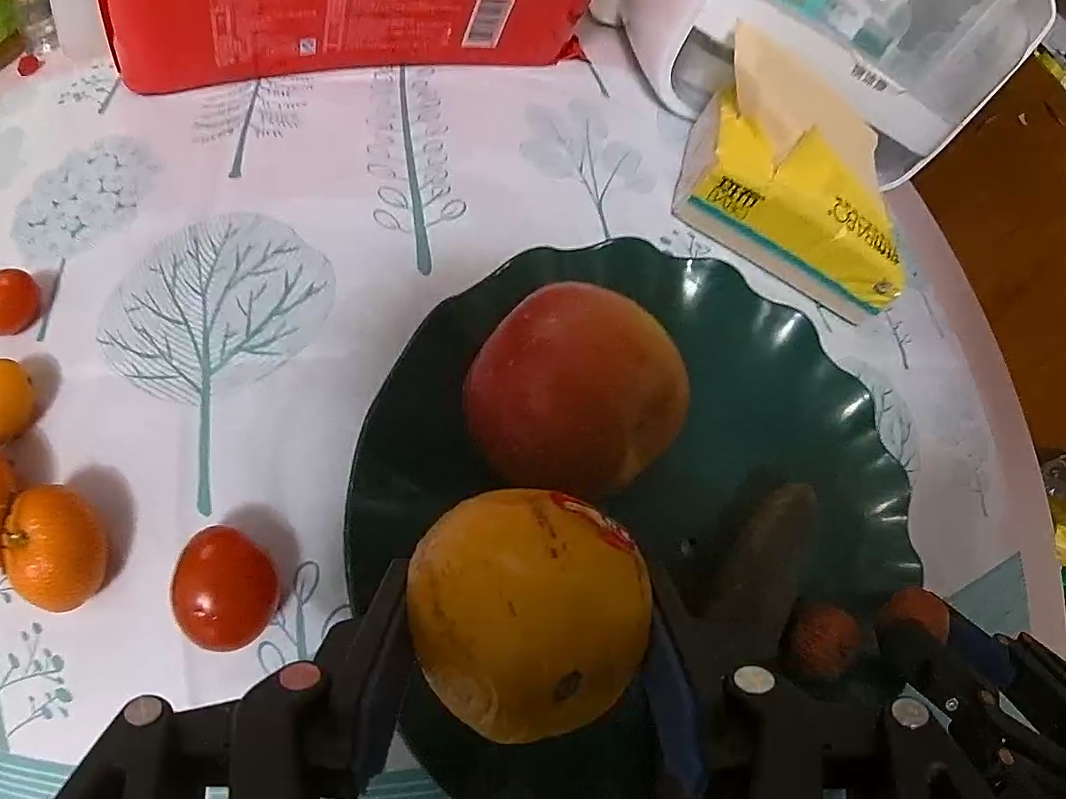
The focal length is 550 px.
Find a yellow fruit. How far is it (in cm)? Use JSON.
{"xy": [529, 594], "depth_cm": 8.7}
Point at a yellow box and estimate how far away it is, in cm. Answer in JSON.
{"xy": [805, 219], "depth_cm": 23.5}
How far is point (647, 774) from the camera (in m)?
0.15
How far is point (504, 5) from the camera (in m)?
0.23
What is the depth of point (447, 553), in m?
0.10
